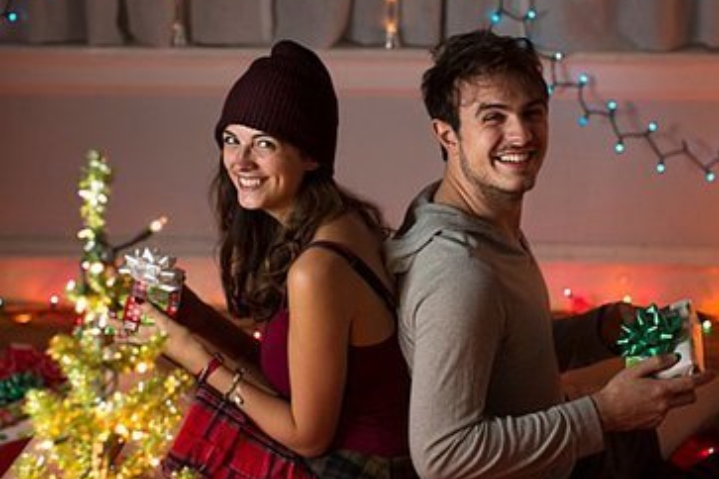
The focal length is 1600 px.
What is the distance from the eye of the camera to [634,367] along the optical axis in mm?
2333

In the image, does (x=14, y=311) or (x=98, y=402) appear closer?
(x=98, y=402)

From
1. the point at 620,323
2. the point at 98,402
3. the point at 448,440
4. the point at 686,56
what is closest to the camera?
the point at 98,402

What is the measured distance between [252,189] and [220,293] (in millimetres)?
1703

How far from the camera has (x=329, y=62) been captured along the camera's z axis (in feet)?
13.2

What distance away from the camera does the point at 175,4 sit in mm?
4021

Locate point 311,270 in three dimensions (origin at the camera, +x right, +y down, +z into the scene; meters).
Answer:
(-0.07, 0.04, 2.33)

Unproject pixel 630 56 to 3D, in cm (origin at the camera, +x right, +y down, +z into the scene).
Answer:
(68, -46, 399)

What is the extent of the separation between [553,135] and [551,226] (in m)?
0.24

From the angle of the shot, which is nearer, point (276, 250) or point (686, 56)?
point (276, 250)

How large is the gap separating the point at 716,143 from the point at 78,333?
260 centimetres

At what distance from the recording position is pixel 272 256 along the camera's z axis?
2.54 meters

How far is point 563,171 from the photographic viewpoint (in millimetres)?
4118

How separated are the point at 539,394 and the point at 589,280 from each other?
1.81 metres

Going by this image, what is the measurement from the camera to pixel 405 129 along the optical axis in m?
4.10

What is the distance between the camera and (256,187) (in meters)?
2.47

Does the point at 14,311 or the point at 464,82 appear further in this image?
the point at 14,311

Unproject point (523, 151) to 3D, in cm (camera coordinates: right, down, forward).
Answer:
(24, -13, 230)

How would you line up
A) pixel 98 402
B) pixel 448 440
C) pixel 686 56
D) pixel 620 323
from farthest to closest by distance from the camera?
pixel 686 56, pixel 620 323, pixel 448 440, pixel 98 402

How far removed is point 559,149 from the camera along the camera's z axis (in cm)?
410

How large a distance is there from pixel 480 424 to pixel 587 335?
52 centimetres

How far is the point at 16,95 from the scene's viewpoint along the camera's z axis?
13.4 feet

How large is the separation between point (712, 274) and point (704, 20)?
662 millimetres
